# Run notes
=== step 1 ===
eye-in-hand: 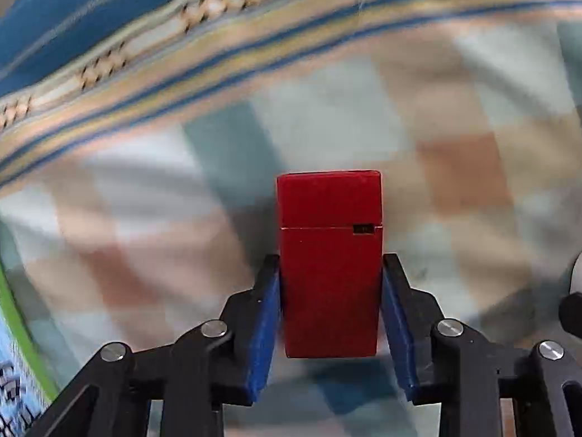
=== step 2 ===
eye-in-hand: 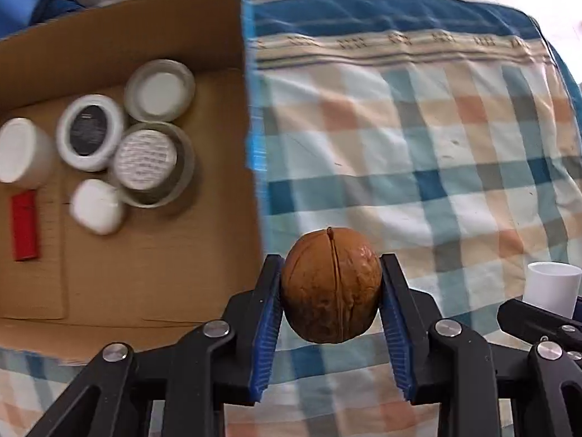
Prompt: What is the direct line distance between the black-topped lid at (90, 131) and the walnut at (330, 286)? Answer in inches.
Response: 10.4 inches

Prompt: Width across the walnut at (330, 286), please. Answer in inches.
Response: 1.2 inches

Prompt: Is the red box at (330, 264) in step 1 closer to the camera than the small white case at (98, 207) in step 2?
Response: Yep

